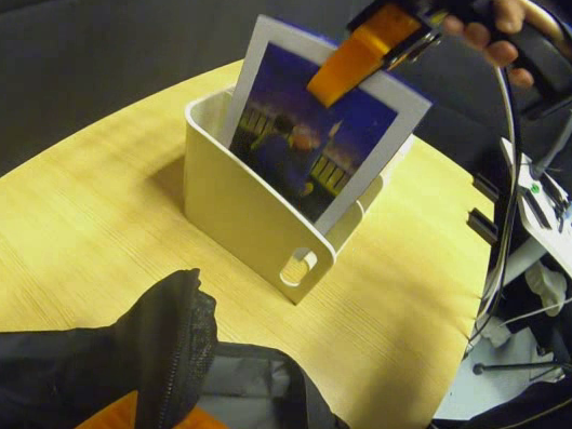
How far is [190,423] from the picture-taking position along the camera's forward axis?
0.326 ft

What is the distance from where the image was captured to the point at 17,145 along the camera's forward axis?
0.42 m

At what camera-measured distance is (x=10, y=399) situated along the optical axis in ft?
0.66

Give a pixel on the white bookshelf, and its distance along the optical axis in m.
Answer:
(248, 213), 0.399 m

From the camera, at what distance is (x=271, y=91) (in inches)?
13.75

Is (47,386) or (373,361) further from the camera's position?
(373,361)

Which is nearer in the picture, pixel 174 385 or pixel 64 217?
pixel 174 385

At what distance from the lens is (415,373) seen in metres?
0.44

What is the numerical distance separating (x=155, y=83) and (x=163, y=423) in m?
0.69

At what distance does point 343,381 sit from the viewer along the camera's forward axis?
1.299 ft

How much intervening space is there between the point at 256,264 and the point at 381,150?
233mm

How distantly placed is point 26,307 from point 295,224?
13.50 inches

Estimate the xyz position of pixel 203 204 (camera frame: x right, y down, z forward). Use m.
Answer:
(-0.106, -0.015, 0.441)

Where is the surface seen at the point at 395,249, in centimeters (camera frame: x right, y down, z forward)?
(19.3, 5.8, 57.8)

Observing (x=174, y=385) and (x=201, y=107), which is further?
(x=201, y=107)

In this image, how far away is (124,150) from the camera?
54.3cm

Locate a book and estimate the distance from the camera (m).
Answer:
(318, 132), 0.349 m

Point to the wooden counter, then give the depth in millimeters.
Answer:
(58, 224), 412 millimeters

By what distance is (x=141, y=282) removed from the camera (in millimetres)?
395

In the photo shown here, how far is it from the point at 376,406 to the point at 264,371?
0.640 feet

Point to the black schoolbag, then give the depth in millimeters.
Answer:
[58, 387], 231 millimeters
